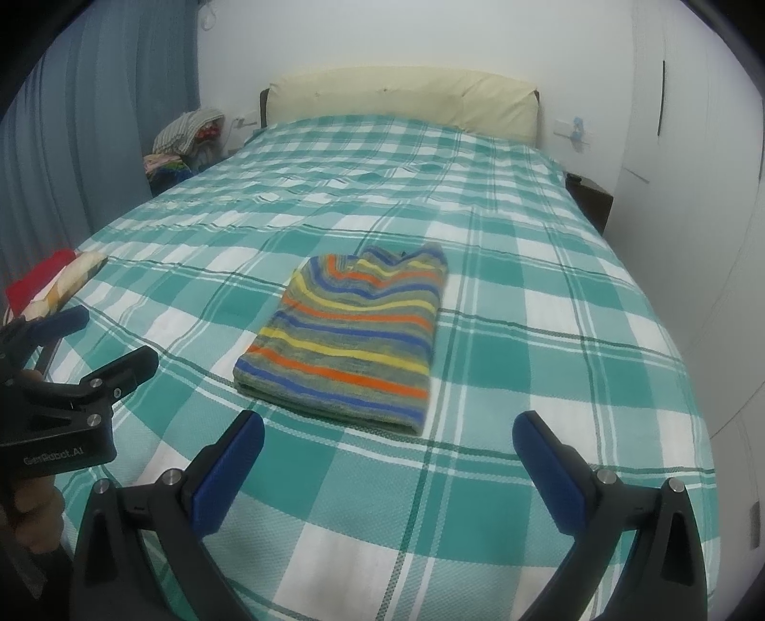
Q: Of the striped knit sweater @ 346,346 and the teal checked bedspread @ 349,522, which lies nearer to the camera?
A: The teal checked bedspread is the nearer one.
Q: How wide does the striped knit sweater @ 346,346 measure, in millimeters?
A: I'd estimate 176 millimeters.
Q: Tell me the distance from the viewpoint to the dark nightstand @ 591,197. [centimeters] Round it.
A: The dark nightstand @ 591,197 sits about 112 centimeters away.
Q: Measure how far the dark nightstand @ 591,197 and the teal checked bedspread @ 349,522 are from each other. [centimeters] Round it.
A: It's about 164 centimeters.
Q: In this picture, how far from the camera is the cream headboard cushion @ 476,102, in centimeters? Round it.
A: 113 centimeters or so.
